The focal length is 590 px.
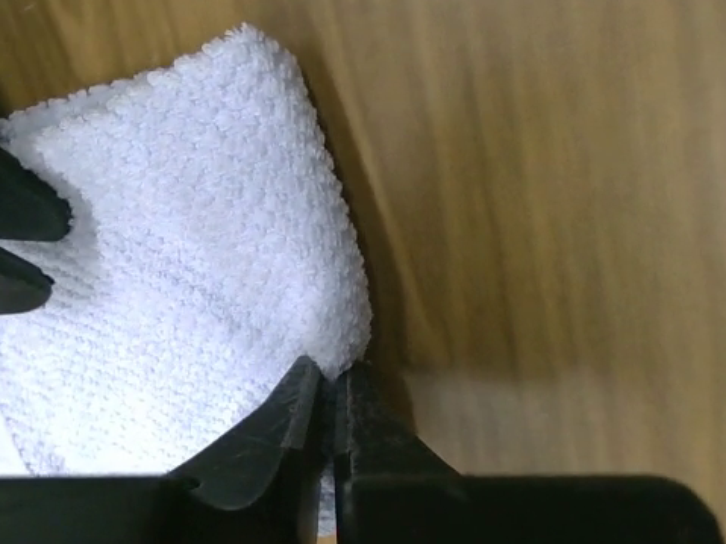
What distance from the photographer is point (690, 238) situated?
0.400ft

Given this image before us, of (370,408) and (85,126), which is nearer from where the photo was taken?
(370,408)

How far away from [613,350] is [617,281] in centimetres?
1.7

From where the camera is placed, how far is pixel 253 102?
13.8 centimetres

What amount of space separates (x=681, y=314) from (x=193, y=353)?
0.128 m

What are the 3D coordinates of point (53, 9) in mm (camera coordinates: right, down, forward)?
(-79, -67, 153)

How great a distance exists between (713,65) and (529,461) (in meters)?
0.099

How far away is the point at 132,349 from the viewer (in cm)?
18.3

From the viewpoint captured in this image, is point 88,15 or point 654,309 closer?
point 654,309

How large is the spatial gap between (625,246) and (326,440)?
0.077m

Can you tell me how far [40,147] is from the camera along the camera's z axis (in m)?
0.164

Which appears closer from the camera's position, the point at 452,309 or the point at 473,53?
the point at 473,53

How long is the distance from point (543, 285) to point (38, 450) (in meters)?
0.197

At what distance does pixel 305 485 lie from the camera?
0.310 feet

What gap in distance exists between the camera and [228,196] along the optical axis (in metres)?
0.150

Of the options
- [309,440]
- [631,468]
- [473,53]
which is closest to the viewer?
[309,440]

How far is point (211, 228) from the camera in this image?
0.514 ft

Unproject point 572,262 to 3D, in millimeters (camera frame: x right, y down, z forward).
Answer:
(46, -2, 132)

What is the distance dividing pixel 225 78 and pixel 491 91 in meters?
0.060

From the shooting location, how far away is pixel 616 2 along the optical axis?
0.112 meters

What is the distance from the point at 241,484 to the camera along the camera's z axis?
0.071 metres

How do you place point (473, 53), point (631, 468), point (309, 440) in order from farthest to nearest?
point (631, 468) > point (473, 53) > point (309, 440)

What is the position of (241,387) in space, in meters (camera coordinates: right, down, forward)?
(-0.035, 0.033, 0.170)
